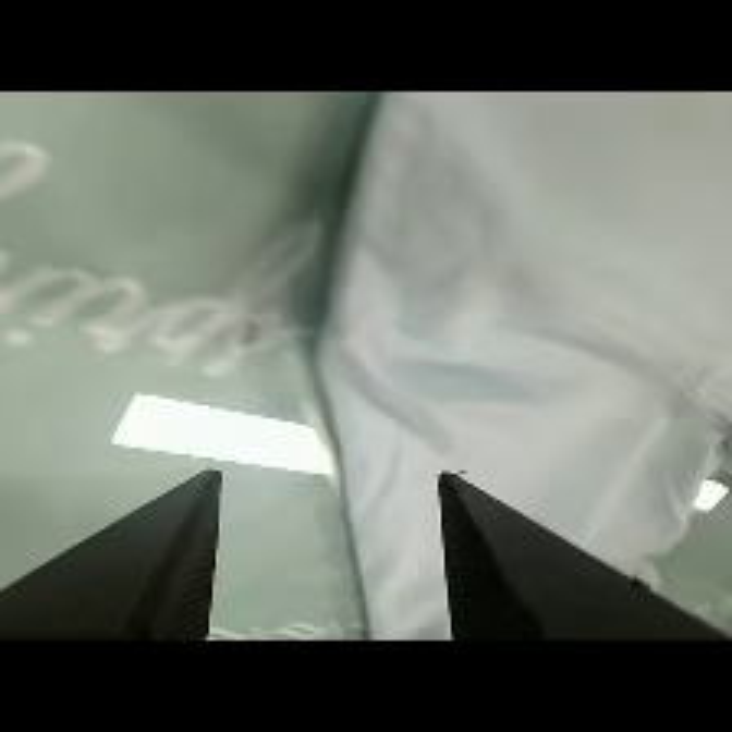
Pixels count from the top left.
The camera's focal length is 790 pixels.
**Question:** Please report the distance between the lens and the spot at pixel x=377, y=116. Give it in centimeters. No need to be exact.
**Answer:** It's 18 centimeters away.

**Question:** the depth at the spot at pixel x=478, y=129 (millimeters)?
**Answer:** It's roughly 194 millimeters from the lens.

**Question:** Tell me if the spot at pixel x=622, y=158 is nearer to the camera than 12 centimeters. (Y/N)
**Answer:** N

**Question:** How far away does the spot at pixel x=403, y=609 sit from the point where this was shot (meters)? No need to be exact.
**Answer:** It's about 0.31 meters away.

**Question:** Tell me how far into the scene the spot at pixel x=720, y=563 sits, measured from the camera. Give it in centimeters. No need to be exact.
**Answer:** 43 centimeters or so.

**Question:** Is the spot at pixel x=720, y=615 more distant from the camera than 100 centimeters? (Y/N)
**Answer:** N

